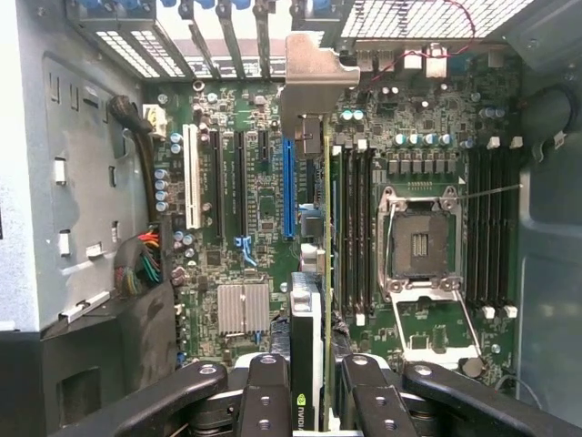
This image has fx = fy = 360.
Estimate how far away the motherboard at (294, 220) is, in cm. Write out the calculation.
Physical size: about 30.4 cm
Opposite edges: (171, 220), (514, 220)
Size in the image = 514 - 171 = 343 px
Distance from the camera = focal length * physical size / size in the image = 360 * 30.4 / 343 = 31.9 cm
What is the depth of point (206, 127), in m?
0.298
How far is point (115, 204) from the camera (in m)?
0.252
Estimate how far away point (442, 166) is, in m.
0.311
